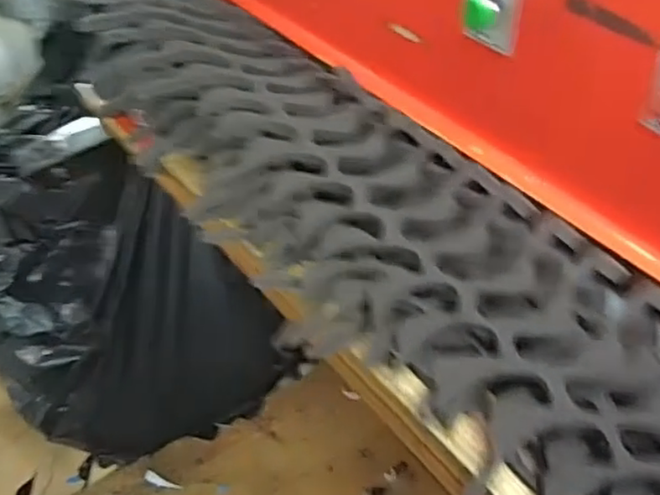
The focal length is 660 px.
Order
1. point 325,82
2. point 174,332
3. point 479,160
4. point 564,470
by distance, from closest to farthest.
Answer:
point 564,470
point 479,160
point 325,82
point 174,332

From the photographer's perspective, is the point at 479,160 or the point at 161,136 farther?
the point at 161,136

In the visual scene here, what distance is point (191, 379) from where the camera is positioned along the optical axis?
1.50 m

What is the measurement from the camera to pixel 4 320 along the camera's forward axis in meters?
1.26

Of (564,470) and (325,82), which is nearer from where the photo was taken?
(564,470)

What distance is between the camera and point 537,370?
551 millimetres

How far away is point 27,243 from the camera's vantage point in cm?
129.8

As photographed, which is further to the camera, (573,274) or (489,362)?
(573,274)

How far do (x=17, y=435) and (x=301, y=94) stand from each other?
1.42m

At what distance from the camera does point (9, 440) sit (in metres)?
1.73

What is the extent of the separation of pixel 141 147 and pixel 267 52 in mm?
218

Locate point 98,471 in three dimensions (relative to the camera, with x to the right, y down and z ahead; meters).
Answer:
(-0.600, 0.582, 1.676)

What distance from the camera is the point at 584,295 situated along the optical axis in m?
0.62

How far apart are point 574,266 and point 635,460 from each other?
0.20 meters

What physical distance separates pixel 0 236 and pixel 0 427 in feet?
2.40

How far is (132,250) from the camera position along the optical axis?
4.186 feet

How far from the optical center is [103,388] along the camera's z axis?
1.38 metres

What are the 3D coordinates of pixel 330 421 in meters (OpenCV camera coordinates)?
(0.002, 0.422, 1.591)

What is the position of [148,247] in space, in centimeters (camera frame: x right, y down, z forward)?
(-36.2, 0.1, 129.0)

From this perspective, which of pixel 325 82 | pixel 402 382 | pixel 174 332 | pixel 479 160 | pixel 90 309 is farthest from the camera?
pixel 174 332

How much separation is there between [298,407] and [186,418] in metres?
0.27

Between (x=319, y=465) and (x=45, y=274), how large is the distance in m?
0.75

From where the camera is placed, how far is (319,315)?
25.75 inches
